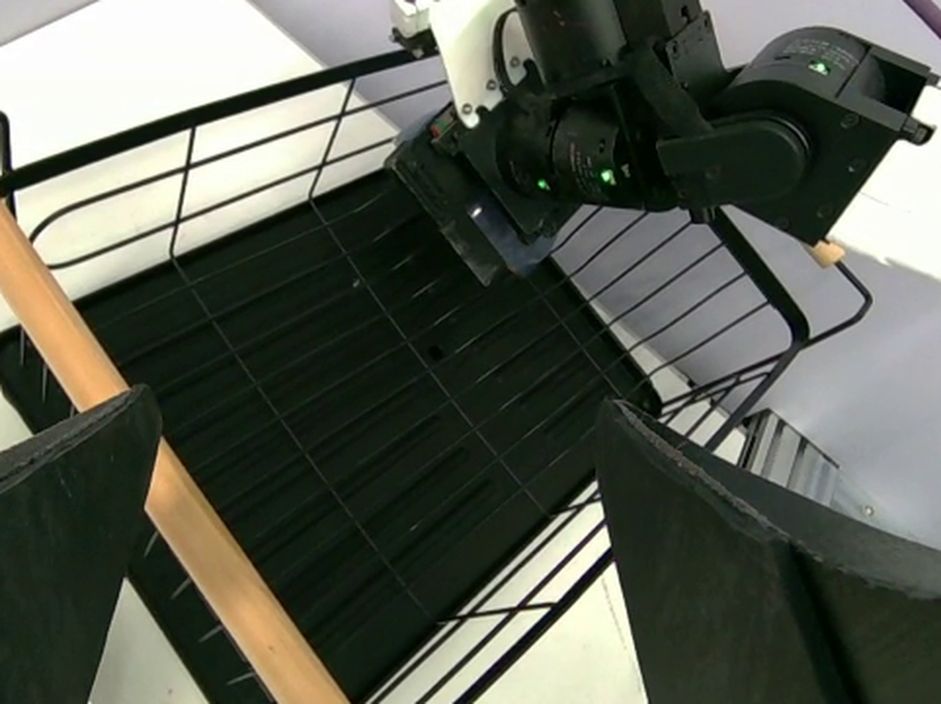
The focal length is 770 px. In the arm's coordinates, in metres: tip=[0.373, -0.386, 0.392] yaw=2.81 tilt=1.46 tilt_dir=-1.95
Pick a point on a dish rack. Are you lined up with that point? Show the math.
Dish rack: at (379, 416)
Spot straight below the gripper: (228, 574)
Offset right in the image ≈ 0.123 m
Offset up in the image ≈ 0.167 m
Image right, in the arm's axes = (cos(yaw), sin(yaw)) = (cos(2.81), sin(2.81)) = (-0.946, 0.326)
Image up, in the arm's axes = (-sin(yaw), cos(yaw)) = (-0.326, -0.946)
Move = offset right · image right + offset up · image up = 0.123 · (-0.946, 0.326) + 0.167 · (-0.326, -0.946) = (-0.171, -0.118) m
Goal = tip + move = (0.373, -0.386) + (-0.171, -0.118) = (0.202, -0.504) m
Distance to move = √((-0.171)² + (-0.118)²) = 0.208 m
Lined up (within 0.02 m)? 0.208 ≥ 0.02, so no
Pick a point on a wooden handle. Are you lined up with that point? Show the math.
Wooden handle: at (241, 599)
Spot straight below the gripper: (228, 574)
Offset right in the image ≈ 0.006 m
Offset up in the image ≈ -0.008 m
Image right, in the arm's axes = (cos(yaw), sin(yaw)) = (cos(2.81), sin(2.81)) = (-0.946, 0.326)
Image up, in the arm's axes = (-sin(yaw), cos(yaw)) = (-0.326, -0.946)
Move = offset right · image right + offset up · image up = 0.006 · (-0.946, 0.326) + (-0.008) · (-0.326, -0.946) = (-0.003, 0.010) m
Goal = tip + move = (0.373, -0.386) + (-0.003, 0.010) = (0.370, -0.376) m
Distance to move = √((-0.003)² + 0.010²) = 0.010 m
Lined up (within 0.02 m)? 0.010 < 0.02, so yes
